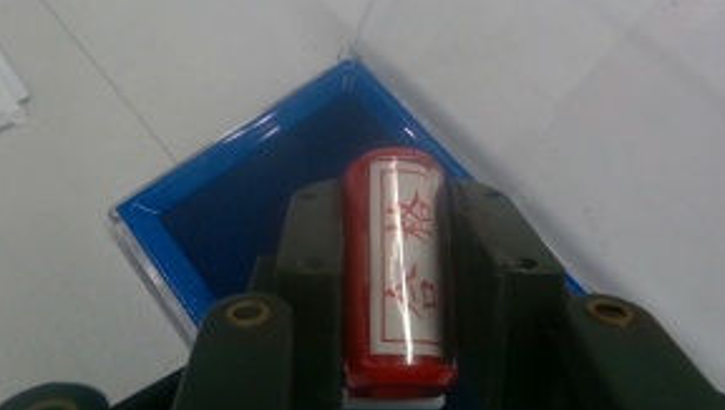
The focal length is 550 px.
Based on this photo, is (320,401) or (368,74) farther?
(368,74)

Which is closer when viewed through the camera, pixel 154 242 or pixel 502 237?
pixel 502 237

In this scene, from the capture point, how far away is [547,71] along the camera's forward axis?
0.19 metres

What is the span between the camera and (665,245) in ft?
0.54

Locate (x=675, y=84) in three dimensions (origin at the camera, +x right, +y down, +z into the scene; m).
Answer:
(0.107, -0.041, 0.189)

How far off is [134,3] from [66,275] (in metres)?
0.10

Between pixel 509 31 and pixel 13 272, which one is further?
pixel 509 31

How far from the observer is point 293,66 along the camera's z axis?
0.18 m

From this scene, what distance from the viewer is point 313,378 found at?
7.5cm

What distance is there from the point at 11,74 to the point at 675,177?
0.719ft

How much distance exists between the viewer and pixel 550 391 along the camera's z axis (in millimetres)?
73

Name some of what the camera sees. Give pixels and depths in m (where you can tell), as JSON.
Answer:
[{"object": "red cylindrical stamp", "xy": [393, 272]}, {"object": "blue tray", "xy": [230, 217], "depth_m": 0.146}]

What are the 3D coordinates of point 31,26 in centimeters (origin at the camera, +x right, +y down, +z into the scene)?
(-11.7, -6.3, 18.7)

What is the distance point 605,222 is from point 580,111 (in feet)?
0.13

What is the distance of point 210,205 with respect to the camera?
147mm

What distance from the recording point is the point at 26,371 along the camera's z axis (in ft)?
0.47

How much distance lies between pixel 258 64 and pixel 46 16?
0.08 metres

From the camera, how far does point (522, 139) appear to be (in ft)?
0.58
